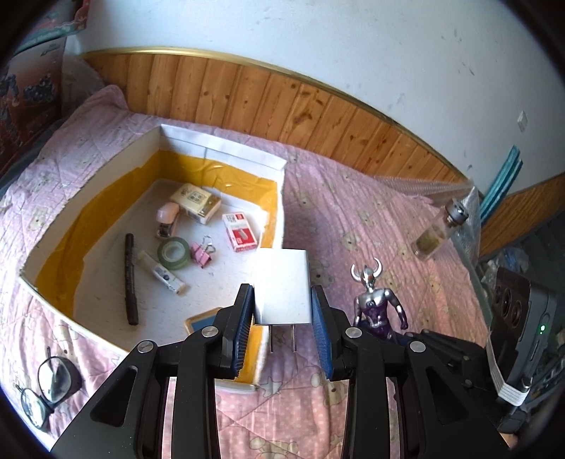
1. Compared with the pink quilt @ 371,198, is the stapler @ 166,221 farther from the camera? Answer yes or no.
No.
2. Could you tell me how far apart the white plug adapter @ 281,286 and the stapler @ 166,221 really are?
23.6 cm.
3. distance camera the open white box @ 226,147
31.1 cm.
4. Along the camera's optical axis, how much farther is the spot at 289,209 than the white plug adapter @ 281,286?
33.3 cm.
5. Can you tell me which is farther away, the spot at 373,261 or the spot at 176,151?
The spot at 373,261.
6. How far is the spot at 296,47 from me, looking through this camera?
42.8 cm.
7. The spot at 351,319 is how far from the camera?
31.9 cm.
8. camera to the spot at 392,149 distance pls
64.9 cm.
